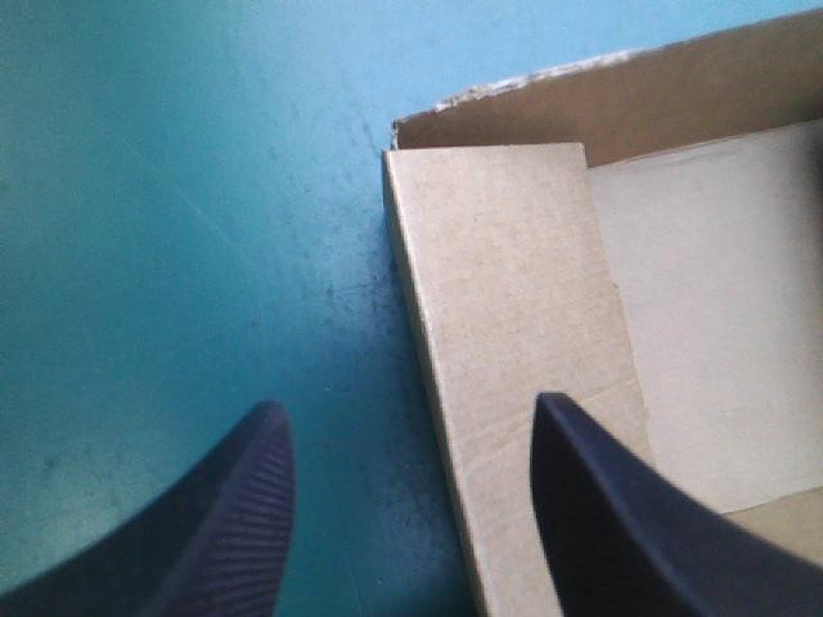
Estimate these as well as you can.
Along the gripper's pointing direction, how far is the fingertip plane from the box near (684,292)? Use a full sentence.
The forward distance from the fingertips along the gripper's axis to the box near (684,292) is 19.0 cm.
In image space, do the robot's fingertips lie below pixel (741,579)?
No.
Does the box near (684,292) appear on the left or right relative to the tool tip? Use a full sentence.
The lateral correction needed for the box near (684,292) is to the right.
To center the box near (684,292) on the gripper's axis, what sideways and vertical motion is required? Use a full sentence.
Aligning the claw with the box near (684,292) in the tool frame takes 13.7 cm right and 4.7 cm down.
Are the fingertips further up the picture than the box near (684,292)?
No.
